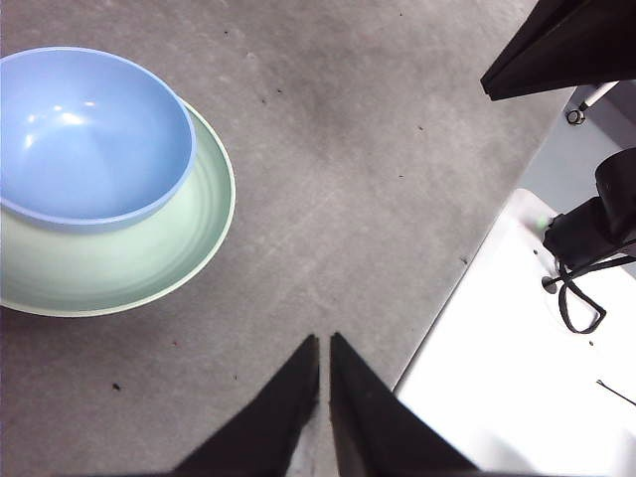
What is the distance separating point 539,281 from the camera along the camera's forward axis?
1.550ft

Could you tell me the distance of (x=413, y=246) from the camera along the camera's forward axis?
0.43 metres

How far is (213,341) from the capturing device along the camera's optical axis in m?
0.32

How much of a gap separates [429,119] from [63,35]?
37.0 cm

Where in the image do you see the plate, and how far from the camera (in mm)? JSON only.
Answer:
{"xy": [130, 258], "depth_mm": 292}

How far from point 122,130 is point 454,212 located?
32.0cm

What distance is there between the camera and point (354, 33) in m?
0.54

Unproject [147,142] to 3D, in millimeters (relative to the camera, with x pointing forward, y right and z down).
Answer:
(312, -122, -66)

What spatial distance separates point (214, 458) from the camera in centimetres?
7.0

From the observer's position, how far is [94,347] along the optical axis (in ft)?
0.94

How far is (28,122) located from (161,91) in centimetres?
8.4

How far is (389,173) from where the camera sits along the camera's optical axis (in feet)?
1.50

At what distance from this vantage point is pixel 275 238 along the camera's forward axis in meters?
0.37

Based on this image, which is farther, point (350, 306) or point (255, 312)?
point (350, 306)

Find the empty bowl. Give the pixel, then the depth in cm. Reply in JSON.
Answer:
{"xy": [87, 134], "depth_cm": 30.6}

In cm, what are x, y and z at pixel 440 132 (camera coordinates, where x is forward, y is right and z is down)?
(51.9, 13.2, -12.2)

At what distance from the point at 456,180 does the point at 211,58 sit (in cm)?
28.1

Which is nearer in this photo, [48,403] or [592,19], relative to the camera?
[592,19]

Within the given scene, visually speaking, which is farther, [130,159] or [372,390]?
[130,159]
